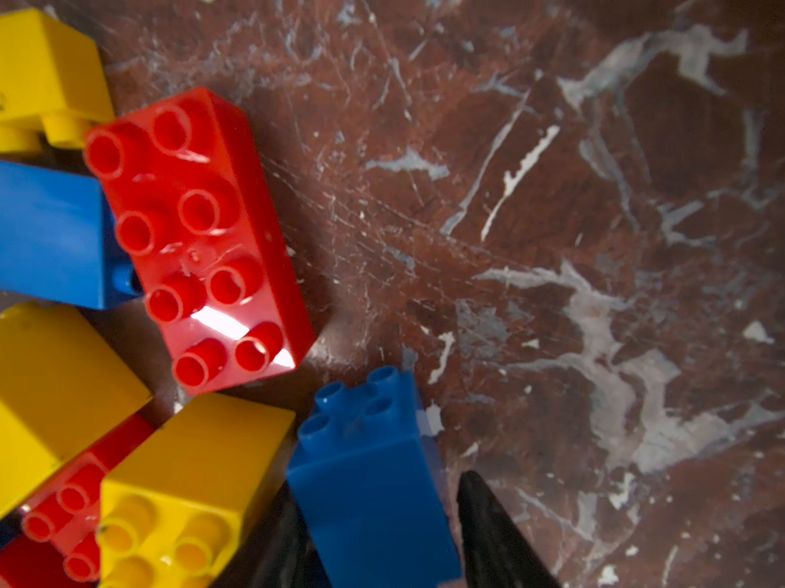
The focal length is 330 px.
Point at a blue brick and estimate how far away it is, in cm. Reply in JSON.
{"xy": [37, 219], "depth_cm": 8.4}
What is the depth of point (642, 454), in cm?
10.3
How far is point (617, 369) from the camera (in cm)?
9.8
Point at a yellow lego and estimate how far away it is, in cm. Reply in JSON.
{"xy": [27, 386], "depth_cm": 8.4}
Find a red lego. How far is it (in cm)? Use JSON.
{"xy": [174, 162], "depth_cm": 7.5}
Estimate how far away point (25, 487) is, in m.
0.083
